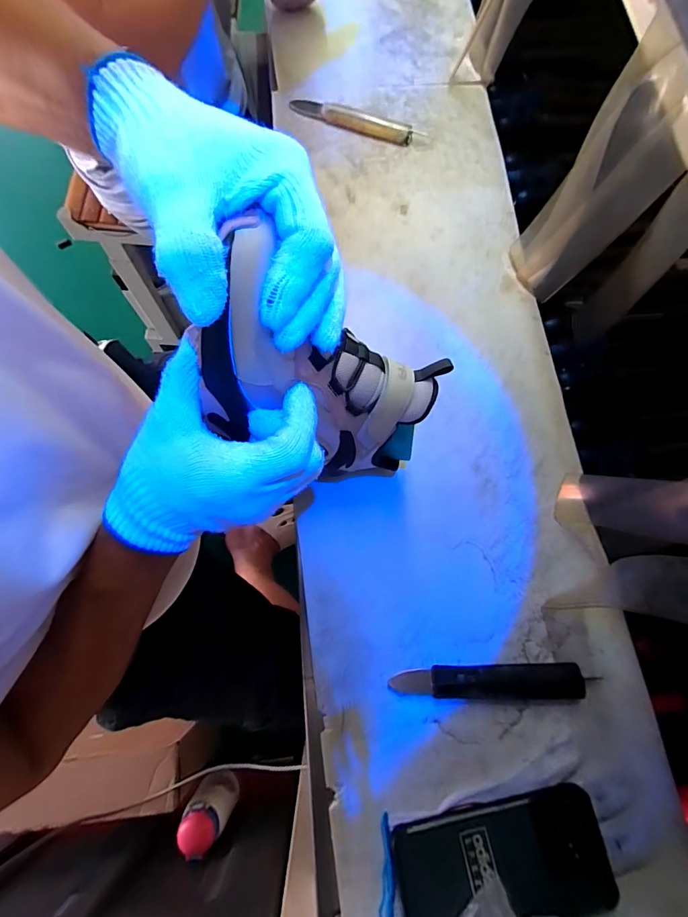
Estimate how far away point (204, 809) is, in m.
0.735
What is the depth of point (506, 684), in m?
0.359
